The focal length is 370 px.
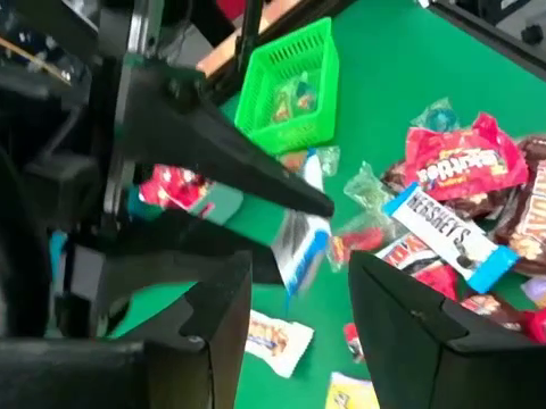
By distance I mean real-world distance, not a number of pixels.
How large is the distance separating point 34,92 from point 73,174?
2.9 centimetres

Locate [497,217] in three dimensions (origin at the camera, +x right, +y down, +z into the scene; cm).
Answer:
(15.9, 0.9, 26.7)

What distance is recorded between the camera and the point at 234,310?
0.253 feet

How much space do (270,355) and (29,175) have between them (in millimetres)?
249

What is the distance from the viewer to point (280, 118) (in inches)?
18.08

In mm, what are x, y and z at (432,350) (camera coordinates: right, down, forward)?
(27, 25, 62)

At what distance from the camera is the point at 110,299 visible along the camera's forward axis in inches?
5.36

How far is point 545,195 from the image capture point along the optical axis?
248 mm

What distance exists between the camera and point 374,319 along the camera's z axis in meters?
0.09

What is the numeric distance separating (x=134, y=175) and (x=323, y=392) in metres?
0.23

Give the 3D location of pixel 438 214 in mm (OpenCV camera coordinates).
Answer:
(120, 7, 273)

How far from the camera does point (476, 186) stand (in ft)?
0.91

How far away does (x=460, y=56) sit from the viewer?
373 millimetres

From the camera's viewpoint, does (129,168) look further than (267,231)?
No

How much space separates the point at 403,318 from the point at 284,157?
364mm

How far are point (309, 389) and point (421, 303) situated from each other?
252 mm

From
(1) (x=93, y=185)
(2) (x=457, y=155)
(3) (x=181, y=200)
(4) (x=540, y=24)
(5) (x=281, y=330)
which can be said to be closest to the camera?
(1) (x=93, y=185)

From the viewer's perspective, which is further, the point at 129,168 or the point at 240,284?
the point at 129,168

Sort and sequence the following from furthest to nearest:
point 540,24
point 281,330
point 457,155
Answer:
point 540,24 > point 281,330 > point 457,155

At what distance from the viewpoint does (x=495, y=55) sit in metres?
0.35

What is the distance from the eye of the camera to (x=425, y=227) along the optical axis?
277 millimetres

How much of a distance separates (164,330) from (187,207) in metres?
0.39

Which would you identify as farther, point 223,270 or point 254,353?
point 254,353
